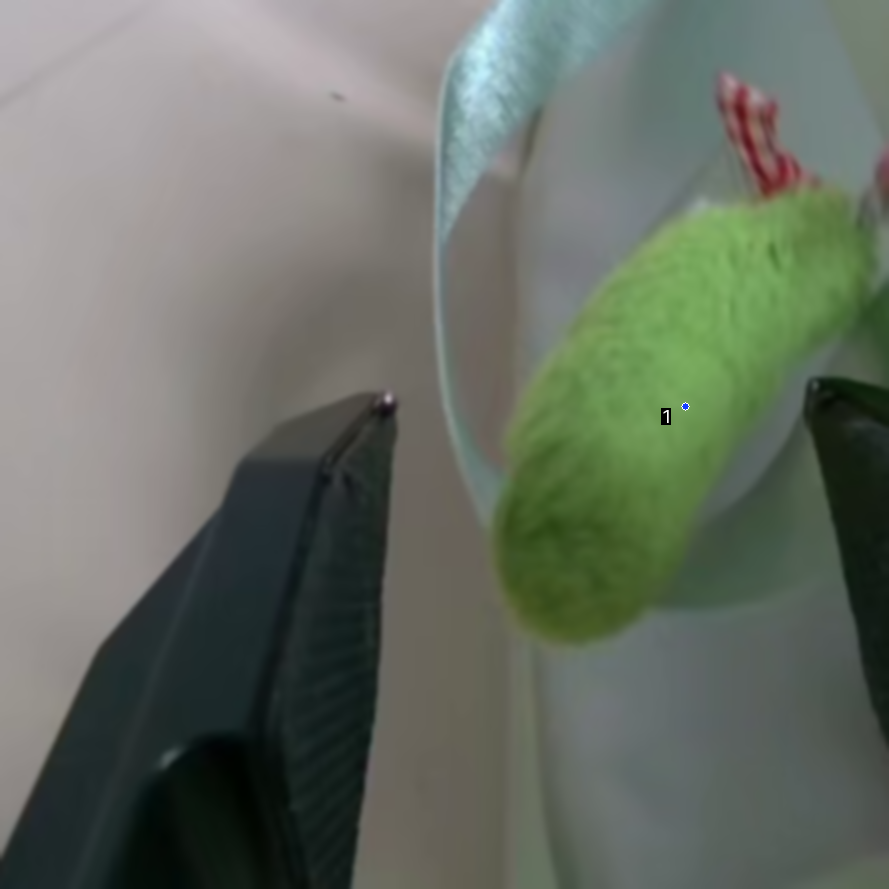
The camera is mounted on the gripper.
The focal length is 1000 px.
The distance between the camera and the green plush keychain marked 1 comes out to 8.2 cm.
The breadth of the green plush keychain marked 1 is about 1.9 cm.
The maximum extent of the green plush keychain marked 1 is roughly 4.8 cm.
